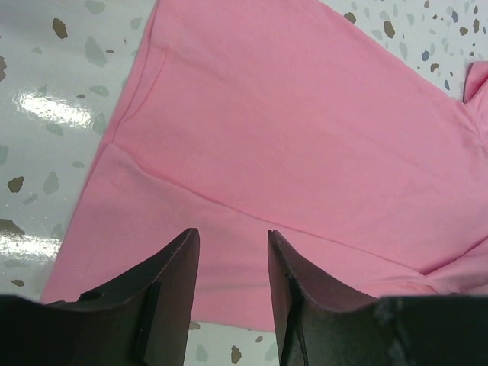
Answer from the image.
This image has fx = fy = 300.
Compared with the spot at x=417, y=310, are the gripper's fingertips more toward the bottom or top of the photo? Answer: Top.
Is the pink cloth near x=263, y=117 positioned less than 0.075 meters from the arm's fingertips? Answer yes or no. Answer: No.
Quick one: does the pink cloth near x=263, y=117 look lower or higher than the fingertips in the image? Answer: Higher.
